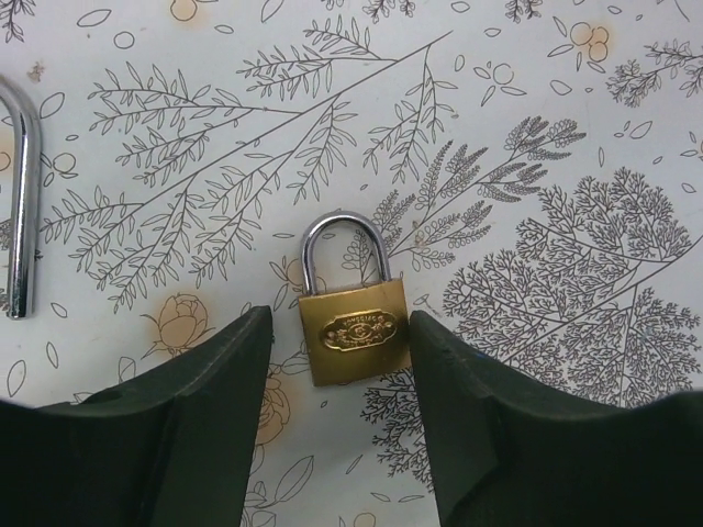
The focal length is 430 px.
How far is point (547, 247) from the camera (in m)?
0.167
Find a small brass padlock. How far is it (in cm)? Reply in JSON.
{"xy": [355, 328], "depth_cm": 14.6}
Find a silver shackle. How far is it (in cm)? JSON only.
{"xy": [23, 112], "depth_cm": 13.6}
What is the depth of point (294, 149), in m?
0.151
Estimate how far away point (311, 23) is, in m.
0.150
